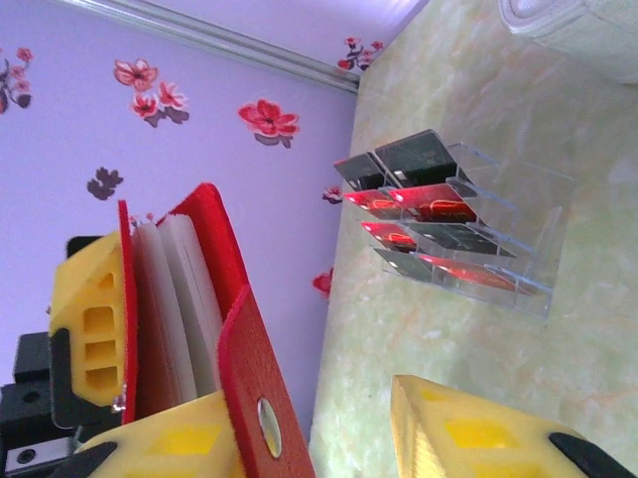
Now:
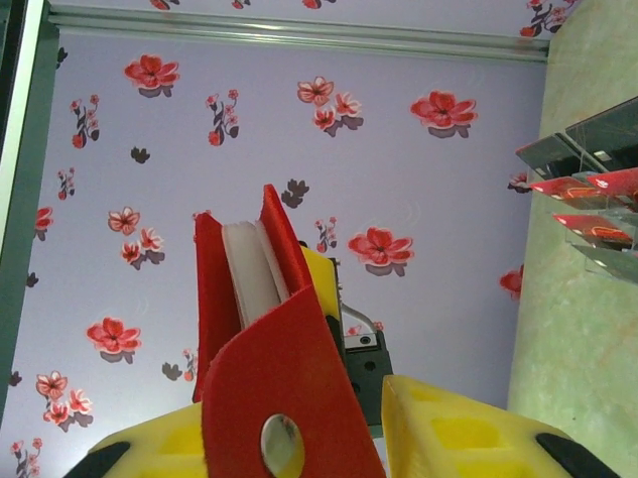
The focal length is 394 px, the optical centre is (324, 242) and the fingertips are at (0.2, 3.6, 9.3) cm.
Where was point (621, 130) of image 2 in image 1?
[414, 155]
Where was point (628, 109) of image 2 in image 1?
[420, 139]
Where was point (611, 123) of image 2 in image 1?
[408, 149]
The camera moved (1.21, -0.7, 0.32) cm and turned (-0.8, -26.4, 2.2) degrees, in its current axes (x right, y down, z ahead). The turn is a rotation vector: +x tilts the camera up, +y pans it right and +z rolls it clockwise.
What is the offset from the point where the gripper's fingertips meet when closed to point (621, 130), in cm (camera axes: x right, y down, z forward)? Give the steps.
Match in image 1: (414, 155)
Lens distortion: small, but the parallax is too slight for a reliable depth
Depth by eye ≈ 22.4 cm
Right of the camera ≈ 17.1 cm
Down from the camera ≈ -6.5 cm
From the fingertips = (right, down, depth) - fingertips = (17.1, -6.5, 22.4) - (0.2, 3.6, 9.3) = (16.9, -10.1, 13.1) cm
Between the fingers? no
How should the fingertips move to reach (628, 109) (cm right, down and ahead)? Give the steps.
Match in image 1: (420, 139)
Lens distortion: small, but the parallax is too slight for a reliable depth
Depth by eye ≈ 20.6 cm
Right of the camera ≈ 16.1 cm
Down from the camera ≈ -7.1 cm
From the fingertips = (right, down, depth) - fingertips = (16.1, -7.1, 20.6) - (0.2, 3.6, 9.3) = (15.9, -10.7, 11.3) cm
Between the fingers? no
